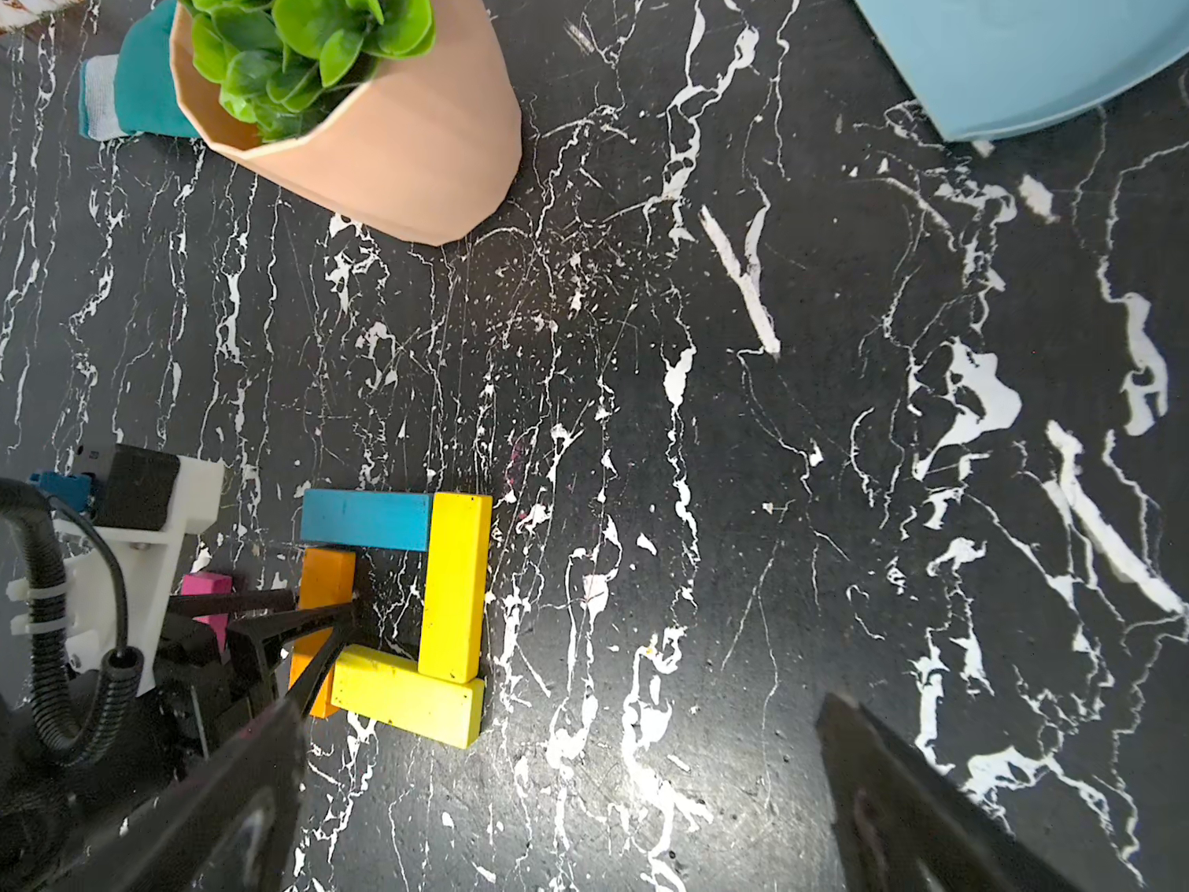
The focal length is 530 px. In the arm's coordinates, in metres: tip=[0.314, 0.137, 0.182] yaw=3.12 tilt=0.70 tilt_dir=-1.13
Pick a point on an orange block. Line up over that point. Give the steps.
Orange block: at (329, 565)
Going straight down, the gripper lands at: (693, 594)
Offset right in the image: about -0.207 m
Offset up in the image: about 0.006 m
Image right, in the arm's axes = (cos(yaw), sin(yaw)) = (cos(3.12), sin(3.12)) = (-1.000, 0.022)
Image up, in the arm's axes = (-sin(yaw), cos(yaw)) = (-0.022, -1.000)
Move = offset right * image right + offset up * image up = -0.207 * (-1.000, 0.022) + 0.006 * (-0.022, -1.000) = (0.207, -0.011) m
New position = tip + move = (0.314, 0.137) + (0.207, -0.011) = (0.521, 0.126) m
Length of the move = sqrt(0.207^2 + (-0.011)^2) = 0.207 m
Already lined up (within 0.02 m)? 0.207 >= 0.02, so no
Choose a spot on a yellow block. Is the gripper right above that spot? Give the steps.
Yellow block: at (459, 512)
Going straight down, the gripper lands at: (693, 594)
Offset right in the image: about -0.120 m
Offset up in the image: about 0.034 m
Image right, in the arm's axes = (cos(yaw), sin(yaw)) = (cos(3.12), sin(3.12)) = (-1.000, 0.022)
Image up, in the arm's axes = (-sin(yaw), cos(yaw)) = (-0.022, -1.000)
Move = offset right * image right + offset up * image up = -0.120 * (-1.000, 0.022) + 0.034 * (-0.022, -1.000) = (0.119, -0.037) m
New position = tip + move = (0.314, 0.137) + (0.119, -0.037) = (0.433, 0.100) m
Length of the move = sqrt(0.119^2 + (-0.037)^2) = 0.125 m
Lined up (within 0.02 m)? 0.125 >= 0.02, so no
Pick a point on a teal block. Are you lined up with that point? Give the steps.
Teal block: at (360, 520)
Going straight down, the gripper lands at: (693, 594)
Offset right in the image: about -0.187 m
Offset up in the image: about 0.030 m
Image right, in the arm's axes = (cos(yaw), sin(yaw)) = (cos(3.12), sin(3.12)) = (-1.000, 0.022)
Image up, in the arm's axes = (-sin(yaw), cos(yaw)) = (-0.022, -1.000)
Move = offset right * image right + offset up * image up = -0.187 * (-1.000, 0.022) + 0.030 * (-0.022, -1.000) = (0.186, -0.034) m
New position = tip + move = (0.314, 0.137) + (0.186, -0.034) = (0.500, 0.103) m
Length of the move = sqrt(0.186^2 + (-0.034)^2) = 0.189 m
Lined up (within 0.02 m)? 0.189 >= 0.02, so no
